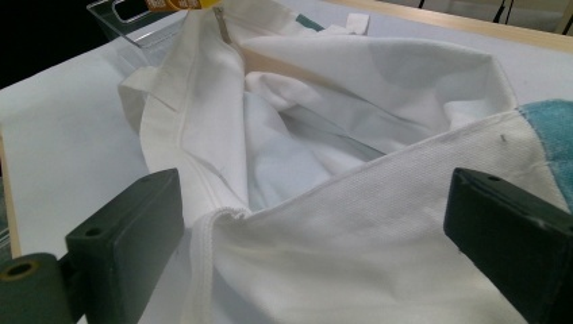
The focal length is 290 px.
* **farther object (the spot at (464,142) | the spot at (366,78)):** spot at (366,78)
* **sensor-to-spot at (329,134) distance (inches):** 10.2
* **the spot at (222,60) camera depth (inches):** 10.5
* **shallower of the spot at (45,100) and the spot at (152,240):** spot at (152,240)
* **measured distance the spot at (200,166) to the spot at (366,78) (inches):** 5.3
